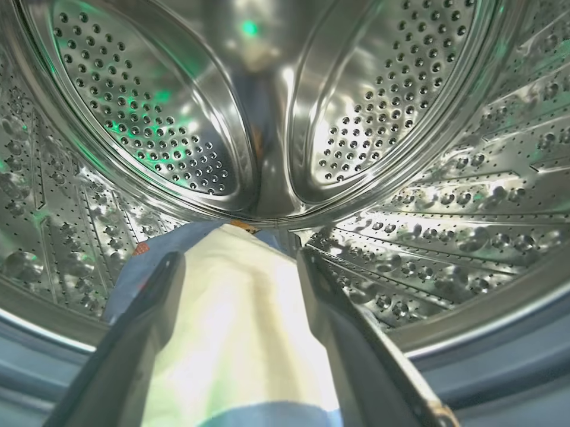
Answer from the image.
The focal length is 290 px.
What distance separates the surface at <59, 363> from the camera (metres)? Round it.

0.13 m

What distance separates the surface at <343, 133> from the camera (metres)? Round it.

0.37 m

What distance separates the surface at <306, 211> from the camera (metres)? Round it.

0.42 m

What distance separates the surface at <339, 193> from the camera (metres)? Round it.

0.41 m

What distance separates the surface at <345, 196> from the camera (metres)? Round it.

0.40 m

